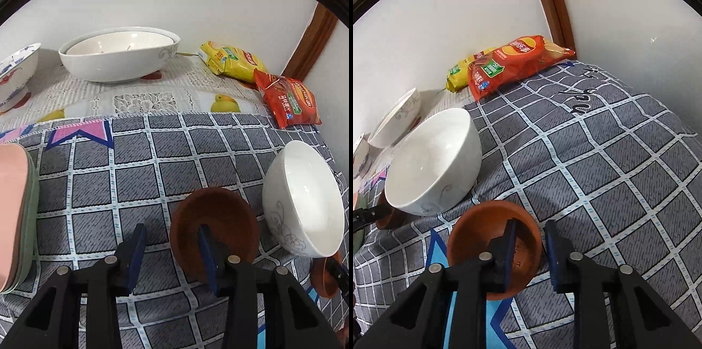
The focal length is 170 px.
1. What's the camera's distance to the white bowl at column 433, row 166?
0.178 meters
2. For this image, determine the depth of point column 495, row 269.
0.070 meters
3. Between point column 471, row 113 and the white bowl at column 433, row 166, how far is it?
0.116 meters
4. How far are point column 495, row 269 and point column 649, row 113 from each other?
0.218 meters
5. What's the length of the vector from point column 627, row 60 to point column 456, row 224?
0.443 meters
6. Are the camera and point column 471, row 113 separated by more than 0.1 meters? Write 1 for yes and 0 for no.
1
